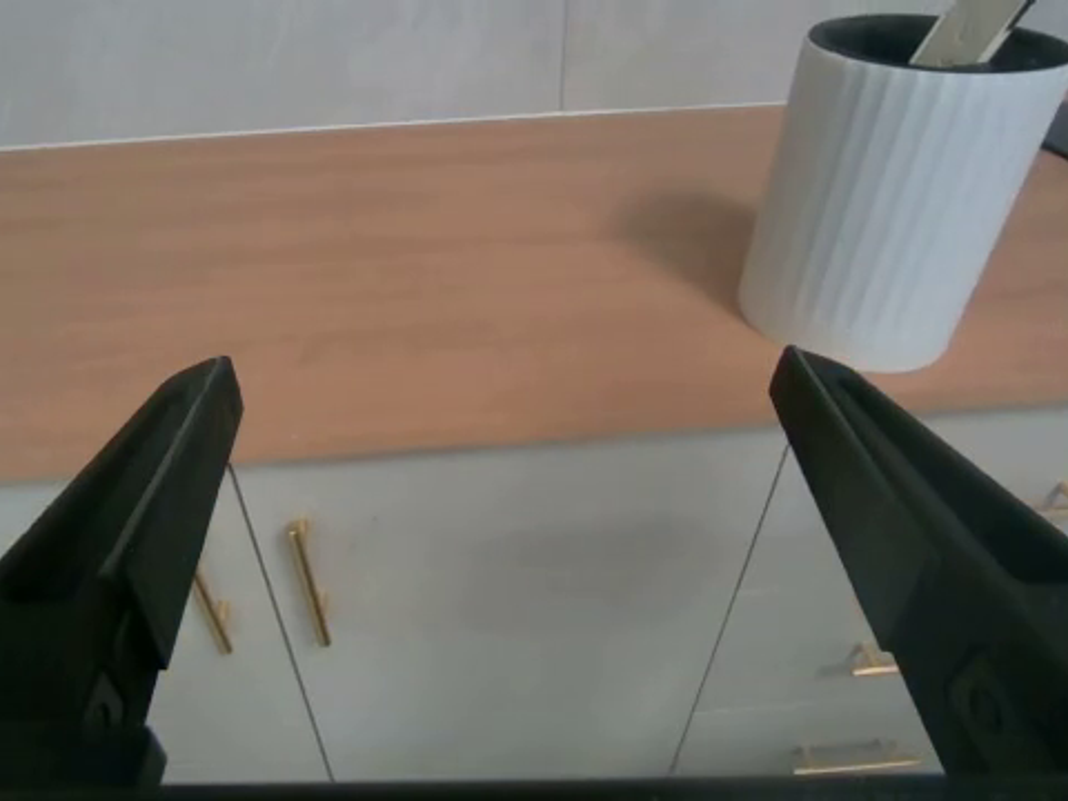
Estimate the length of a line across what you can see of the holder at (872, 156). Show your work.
True size ~ 14.0 cm
Edge pixels: (785, 115), (1007, 219)
Size in pixels = sqrt((1007 - 785)**2 + (219 - 115)**2) = 245 px
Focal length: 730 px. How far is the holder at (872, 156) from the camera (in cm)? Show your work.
Depth = focal length * true size / size in pixels = 730 * 14.0 / 245 = 41.7 cm
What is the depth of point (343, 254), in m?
0.633
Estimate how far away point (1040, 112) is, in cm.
37.2
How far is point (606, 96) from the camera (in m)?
0.894
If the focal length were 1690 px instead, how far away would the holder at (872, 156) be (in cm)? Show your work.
Depth = focal length * true size / size in pixels = 1690 * 14.0 / 245 = 96.6 cm
